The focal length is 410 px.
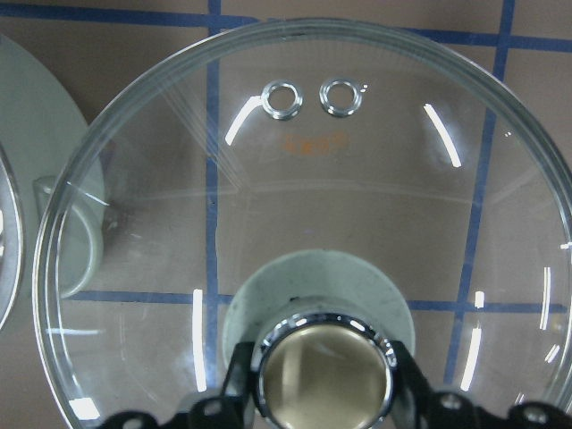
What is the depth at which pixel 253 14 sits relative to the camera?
0.325 m

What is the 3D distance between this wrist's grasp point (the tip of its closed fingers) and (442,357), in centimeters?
31.2

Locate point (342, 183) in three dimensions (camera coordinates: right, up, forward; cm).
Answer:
(4.3, 2.3, 34.3)

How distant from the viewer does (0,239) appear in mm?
238

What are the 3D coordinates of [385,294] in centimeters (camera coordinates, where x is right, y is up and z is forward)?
(3.4, -3.0, 15.1)

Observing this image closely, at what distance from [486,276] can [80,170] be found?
13.78 inches

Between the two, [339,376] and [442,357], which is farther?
[442,357]

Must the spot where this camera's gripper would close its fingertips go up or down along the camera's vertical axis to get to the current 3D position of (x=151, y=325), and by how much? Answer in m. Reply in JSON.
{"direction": "down", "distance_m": 0.040}

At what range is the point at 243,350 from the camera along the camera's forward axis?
0.146m

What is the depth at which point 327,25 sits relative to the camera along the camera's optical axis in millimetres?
159

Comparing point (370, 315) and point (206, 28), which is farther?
point (206, 28)

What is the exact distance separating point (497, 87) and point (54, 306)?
21.0cm

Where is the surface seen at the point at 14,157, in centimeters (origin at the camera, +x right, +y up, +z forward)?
(-15.1, 2.9, 22.4)

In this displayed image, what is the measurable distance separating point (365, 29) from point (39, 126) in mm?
220

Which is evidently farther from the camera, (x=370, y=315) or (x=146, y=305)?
(x=146, y=305)

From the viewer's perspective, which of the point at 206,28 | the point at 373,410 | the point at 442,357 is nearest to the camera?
the point at 373,410

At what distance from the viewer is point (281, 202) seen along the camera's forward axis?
0.346m

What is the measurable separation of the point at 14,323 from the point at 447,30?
0.384 metres

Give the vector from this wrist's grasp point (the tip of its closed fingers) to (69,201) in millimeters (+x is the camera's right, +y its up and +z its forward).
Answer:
(-107, 64, 18)

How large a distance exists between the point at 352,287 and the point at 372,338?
0.024m

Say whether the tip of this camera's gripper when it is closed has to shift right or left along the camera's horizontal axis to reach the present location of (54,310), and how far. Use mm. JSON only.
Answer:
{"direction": "left", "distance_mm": 115}

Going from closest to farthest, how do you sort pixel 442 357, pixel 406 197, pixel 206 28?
pixel 206 28
pixel 406 197
pixel 442 357

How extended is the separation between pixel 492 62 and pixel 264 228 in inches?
9.30

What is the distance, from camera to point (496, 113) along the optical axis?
16.8 cm

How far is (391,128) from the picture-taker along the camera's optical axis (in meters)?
0.304

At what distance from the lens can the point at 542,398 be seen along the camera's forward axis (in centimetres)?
18.4

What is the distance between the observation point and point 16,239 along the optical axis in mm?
236
